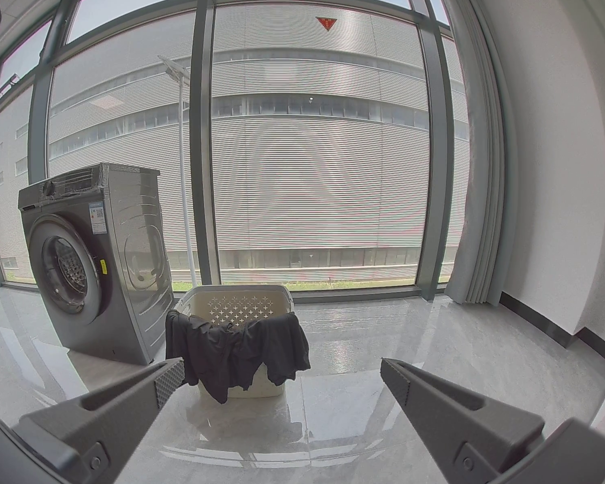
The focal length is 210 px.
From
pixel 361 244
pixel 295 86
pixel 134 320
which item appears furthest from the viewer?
pixel 361 244

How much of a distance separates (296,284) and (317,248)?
28.0cm

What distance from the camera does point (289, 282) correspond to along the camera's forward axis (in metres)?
1.37

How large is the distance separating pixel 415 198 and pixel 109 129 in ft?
6.86

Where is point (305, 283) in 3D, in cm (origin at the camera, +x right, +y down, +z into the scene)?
(2.0, 27.6, 138.5)

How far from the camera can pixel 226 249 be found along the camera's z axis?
1258 millimetres

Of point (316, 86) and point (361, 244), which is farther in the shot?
point (361, 244)

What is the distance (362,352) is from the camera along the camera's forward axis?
2.892ft

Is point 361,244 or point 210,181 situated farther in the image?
point 361,244

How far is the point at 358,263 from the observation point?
4.604ft

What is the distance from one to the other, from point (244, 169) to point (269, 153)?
0.17 metres

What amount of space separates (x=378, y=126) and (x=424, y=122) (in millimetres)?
374

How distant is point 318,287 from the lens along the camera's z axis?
1.41 metres

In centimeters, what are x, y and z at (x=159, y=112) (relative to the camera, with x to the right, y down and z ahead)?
(-83.7, -80.7, 98.6)

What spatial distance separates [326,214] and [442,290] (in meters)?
1.08

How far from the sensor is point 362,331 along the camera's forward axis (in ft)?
3.43

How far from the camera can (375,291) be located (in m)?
1.42

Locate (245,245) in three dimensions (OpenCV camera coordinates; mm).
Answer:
(-352, 21, 1269)

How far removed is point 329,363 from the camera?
81.7cm

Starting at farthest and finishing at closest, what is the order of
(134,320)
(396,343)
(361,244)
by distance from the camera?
(361,244), (396,343), (134,320)

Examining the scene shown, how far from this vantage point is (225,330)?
514 mm

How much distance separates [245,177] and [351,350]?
1074mm

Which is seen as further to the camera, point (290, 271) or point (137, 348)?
point (290, 271)
